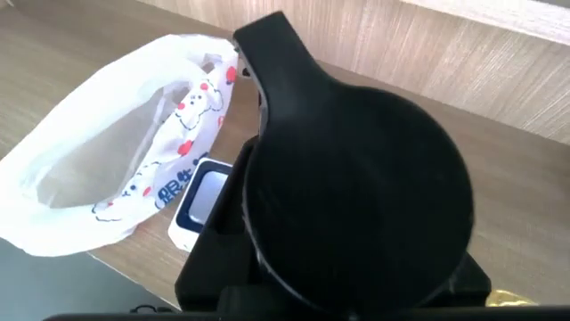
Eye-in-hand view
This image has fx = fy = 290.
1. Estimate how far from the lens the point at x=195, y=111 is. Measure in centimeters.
39.3 centimeters.
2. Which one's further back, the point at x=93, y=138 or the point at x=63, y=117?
The point at x=93, y=138 is further.
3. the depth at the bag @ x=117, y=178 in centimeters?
Somewhere near 42.1 centimeters.
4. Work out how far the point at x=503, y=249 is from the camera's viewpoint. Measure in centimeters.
Roughly 37.4 centimeters from the viewpoint.
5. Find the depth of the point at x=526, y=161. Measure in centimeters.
Maybe 44.1 centimeters.
